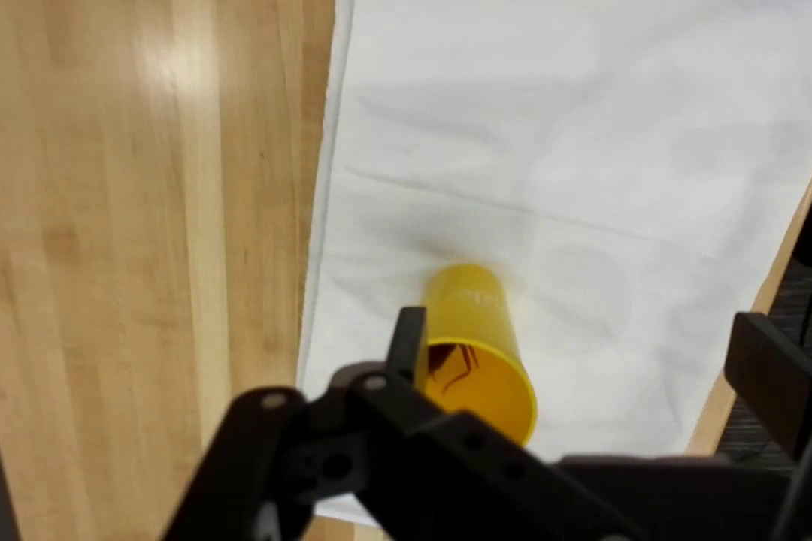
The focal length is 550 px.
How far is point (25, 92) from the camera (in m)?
0.356
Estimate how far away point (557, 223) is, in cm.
37.3
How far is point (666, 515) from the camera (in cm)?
8.5
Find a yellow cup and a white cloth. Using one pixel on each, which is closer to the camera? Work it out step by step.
Yellow cup: pixel (474, 329), depth ≈ 28.9 cm
White cloth: pixel (574, 143), depth ≈ 35.2 cm
Comparison: 28.9 < 35.2
Closer: yellow cup
